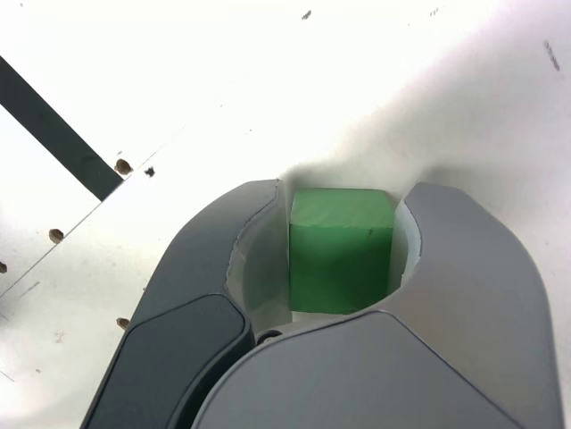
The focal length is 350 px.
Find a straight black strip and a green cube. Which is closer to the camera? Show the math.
Straight black strip: at (58, 135), depth ≈ 17.2 cm
Green cube: at (340, 252), depth ≈ 12.2 cm
Compare the depths: 12.2 < 17.2
Answer: green cube
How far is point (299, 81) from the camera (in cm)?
14.8
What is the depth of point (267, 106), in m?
0.154
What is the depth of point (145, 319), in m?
0.072
